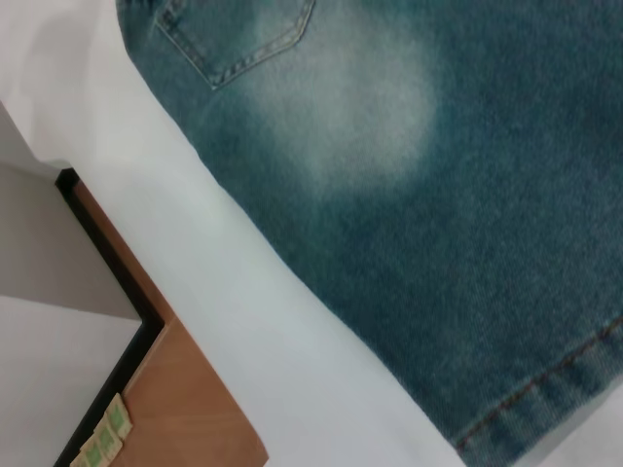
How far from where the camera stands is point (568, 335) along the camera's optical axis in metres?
0.207

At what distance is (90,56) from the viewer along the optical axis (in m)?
0.504

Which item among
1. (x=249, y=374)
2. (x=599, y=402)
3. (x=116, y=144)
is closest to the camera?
(x=599, y=402)

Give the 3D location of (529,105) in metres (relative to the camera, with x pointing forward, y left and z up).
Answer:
(0.240, -0.085, 0.053)

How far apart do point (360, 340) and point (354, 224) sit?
0.055 meters

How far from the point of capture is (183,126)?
1.265ft

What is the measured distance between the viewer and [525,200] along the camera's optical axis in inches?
9.07

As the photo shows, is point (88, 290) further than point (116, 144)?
Yes

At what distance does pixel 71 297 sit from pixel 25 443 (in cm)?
39.3

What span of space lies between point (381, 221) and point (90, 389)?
144.9 cm

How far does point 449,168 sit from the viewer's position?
10.07 inches

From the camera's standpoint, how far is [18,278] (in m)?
1.343

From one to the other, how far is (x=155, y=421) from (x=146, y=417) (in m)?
0.037

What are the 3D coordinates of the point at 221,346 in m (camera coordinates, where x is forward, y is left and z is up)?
(0.313, 0.051, -0.059)

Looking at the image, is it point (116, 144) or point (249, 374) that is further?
point (116, 144)

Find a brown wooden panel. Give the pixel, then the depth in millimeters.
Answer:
[186,410], 1396 millimeters

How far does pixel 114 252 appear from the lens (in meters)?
1.763

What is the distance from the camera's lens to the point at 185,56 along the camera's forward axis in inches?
15.95
